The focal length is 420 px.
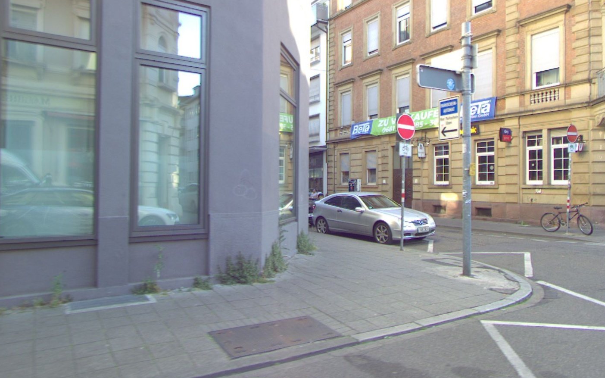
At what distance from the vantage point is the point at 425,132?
22.2 m

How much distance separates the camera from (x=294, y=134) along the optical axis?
28.9 feet

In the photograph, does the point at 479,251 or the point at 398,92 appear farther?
the point at 398,92

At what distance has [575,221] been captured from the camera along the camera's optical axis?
14654 mm

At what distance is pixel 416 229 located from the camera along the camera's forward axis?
38.7ft

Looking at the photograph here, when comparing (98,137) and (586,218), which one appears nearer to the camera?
(98,137)

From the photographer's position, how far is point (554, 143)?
17.1m

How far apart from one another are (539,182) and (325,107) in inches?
601

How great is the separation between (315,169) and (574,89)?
17.7m

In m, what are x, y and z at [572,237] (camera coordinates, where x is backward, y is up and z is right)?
(-12.89, -1.38, 7.99)

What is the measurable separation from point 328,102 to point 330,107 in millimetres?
459

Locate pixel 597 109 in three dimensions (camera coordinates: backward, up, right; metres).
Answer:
(-15.30, 2.72, 10.44)

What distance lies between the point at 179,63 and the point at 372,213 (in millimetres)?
7847

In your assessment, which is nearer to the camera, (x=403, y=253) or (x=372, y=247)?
(x=403, y=253)

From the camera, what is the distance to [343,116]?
2819 cm

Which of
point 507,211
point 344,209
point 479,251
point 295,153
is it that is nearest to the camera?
point 295,153

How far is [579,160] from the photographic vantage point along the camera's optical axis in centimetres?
1600

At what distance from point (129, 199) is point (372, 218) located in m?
8.12

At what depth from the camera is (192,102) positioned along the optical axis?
634 cm

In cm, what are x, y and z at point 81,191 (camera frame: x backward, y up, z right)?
(-540, -3, -286)

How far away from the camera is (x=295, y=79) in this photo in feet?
29.2

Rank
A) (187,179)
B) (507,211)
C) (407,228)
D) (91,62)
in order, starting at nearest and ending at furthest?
(91,62), (187,179), (407,228), (507,211)

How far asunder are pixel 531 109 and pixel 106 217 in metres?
17.0
